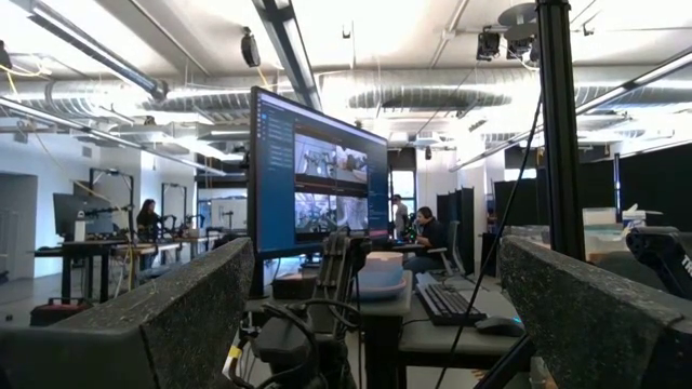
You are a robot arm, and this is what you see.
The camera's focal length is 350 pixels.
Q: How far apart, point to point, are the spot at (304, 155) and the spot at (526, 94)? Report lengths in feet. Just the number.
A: 12.8
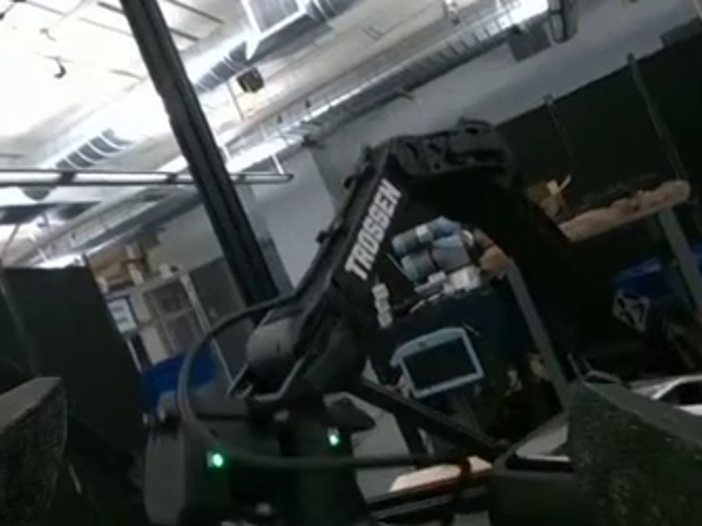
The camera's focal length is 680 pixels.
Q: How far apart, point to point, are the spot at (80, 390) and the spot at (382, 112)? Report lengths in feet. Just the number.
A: 9.2
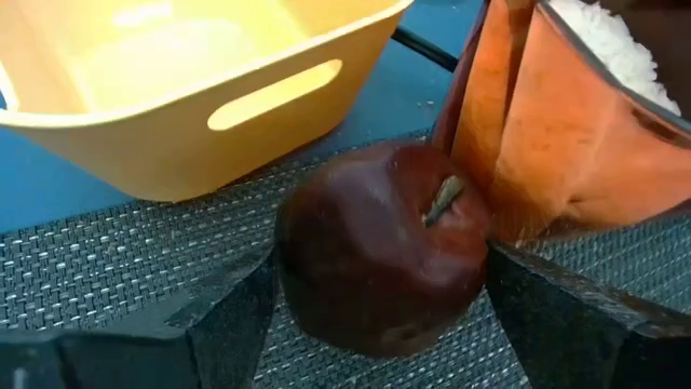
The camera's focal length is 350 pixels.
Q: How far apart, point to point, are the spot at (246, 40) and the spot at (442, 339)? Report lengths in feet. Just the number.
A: 0.6
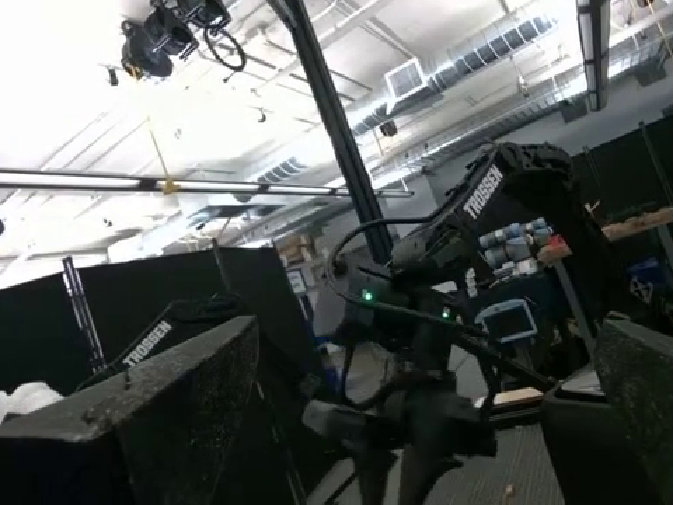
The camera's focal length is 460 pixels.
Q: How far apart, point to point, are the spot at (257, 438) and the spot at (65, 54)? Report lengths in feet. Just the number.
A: 7.7
